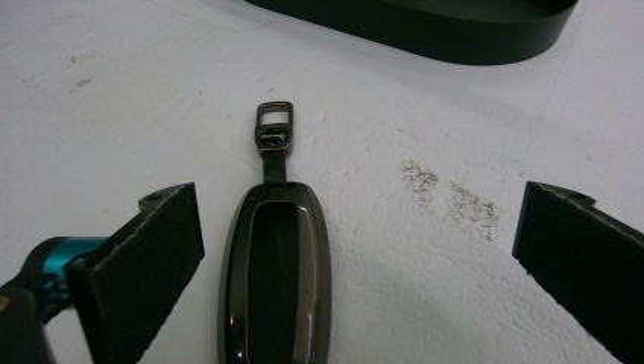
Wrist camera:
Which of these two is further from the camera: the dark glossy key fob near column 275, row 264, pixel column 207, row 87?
pixel column 207, row 87

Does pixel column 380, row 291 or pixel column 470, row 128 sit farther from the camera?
pixel column 470, row 128

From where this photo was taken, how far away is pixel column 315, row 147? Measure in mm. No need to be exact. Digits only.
178

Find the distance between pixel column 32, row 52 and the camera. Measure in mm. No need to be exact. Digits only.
241

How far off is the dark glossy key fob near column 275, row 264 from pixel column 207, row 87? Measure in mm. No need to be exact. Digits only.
137

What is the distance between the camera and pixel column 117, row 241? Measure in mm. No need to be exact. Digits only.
65

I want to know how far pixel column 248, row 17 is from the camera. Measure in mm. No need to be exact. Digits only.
264

